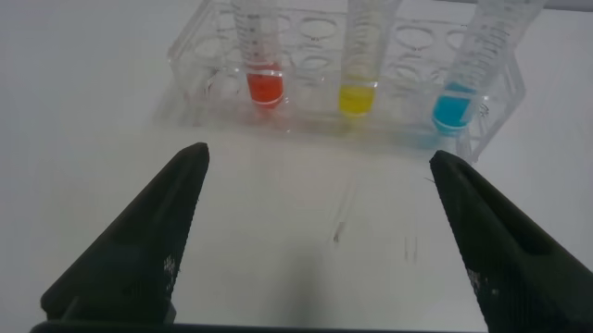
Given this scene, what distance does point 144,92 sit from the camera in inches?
12.24

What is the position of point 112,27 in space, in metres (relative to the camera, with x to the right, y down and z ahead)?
(-0.234, -0.184, 0.384)

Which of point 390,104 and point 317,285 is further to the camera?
point 390,104

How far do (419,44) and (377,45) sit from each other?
0.566 feet

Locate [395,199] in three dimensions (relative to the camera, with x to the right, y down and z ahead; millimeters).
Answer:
(76, 22, 227)

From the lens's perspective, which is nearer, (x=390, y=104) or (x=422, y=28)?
(x=390, y=104)

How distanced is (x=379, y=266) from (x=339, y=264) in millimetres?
26

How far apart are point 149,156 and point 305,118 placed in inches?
5.59

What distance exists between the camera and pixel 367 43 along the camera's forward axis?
0.194 metres

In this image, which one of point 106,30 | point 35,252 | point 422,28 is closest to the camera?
point 35,252

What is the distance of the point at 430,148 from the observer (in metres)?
0.250

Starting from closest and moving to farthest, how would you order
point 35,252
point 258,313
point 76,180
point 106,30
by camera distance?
point 258,313 < point 35,252 < point 76,180 < point 106,30

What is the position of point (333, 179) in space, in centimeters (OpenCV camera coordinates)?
(3.1, 0.8, 23.9)

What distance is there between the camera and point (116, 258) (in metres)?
0.071

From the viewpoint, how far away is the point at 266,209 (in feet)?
0.749

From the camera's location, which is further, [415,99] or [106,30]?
[106,30]

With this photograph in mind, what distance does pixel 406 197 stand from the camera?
0.747ft

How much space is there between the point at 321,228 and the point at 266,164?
2.84 inches

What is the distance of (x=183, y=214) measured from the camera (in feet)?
0.320

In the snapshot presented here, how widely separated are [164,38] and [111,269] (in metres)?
0.368

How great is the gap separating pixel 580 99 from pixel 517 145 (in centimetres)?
9.9

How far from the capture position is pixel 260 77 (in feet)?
0.729

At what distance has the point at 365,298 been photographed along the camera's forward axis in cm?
18.8
